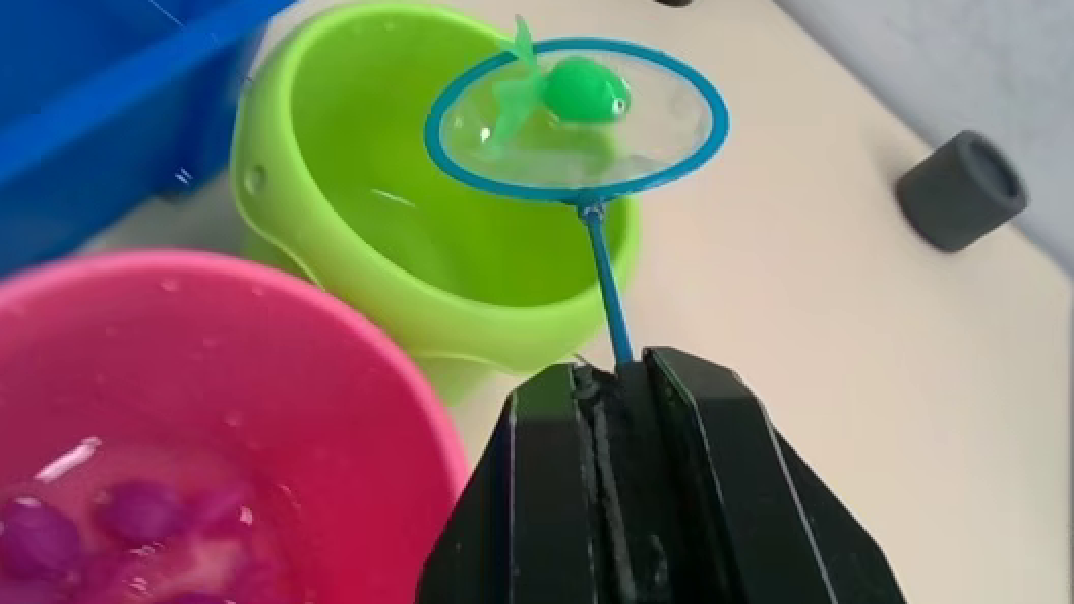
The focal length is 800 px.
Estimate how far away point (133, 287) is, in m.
0.167
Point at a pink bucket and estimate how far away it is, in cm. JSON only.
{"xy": [175, 336], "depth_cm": 18.2}
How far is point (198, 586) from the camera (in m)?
0.199
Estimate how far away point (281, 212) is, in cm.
19.5
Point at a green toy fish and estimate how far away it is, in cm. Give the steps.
Pixel: (582, 92)
Edge pixels: (503, 81), (621, 119)
Size in pixels = sqrt((621 - 503)**2 + (119 - 81)**2) = 124 px
Actual size ~ 3.2 cm
Distance = focal length * actual size / size in pixels = 800 * 3.2 / 124 = 20.6 cm
